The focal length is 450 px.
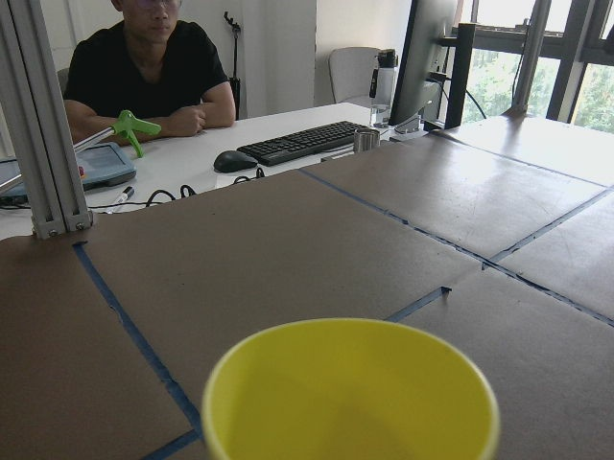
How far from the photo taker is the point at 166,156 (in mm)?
1151

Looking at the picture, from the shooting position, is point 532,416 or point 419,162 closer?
point 532,416

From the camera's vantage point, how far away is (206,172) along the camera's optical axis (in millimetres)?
1060

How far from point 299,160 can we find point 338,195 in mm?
445

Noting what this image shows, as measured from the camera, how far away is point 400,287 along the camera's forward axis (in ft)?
1.67

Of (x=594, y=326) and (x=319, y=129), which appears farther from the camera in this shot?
(x=319, y=129)

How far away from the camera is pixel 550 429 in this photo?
1.130 ft

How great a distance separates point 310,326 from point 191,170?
38.87 inches

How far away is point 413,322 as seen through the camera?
45.5cm

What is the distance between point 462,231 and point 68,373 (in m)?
0.51

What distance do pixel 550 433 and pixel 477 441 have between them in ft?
0.96

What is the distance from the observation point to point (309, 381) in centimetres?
13.7

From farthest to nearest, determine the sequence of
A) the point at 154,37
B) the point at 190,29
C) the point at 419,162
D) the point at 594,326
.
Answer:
1. the point at 190,29
2. the point at 154,37
3. the point at 419,162
4. the point at 594,326

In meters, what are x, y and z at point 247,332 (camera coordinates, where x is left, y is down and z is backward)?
(0.059, 0.098, -0.437)

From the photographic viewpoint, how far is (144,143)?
123.9 centimetres

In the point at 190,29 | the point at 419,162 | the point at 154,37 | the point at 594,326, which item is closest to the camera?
the point at 594,326

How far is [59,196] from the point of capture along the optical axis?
566mm

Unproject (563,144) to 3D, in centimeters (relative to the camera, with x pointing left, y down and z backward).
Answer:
(-58.7, -20.3, -102.0)

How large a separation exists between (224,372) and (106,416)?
0.28 metres

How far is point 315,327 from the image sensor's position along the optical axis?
0.455 ft

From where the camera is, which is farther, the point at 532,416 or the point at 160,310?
the point at 160,310

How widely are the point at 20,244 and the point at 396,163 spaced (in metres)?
0.64

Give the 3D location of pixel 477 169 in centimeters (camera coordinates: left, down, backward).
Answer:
(-32.7, -12.2, -86.0)
